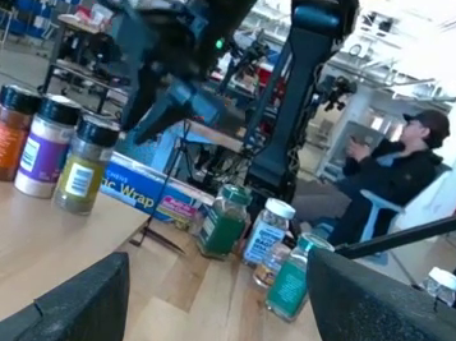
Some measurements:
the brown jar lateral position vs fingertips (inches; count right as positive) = -7.1
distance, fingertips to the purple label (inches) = 15.0
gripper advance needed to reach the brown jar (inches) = 13.9
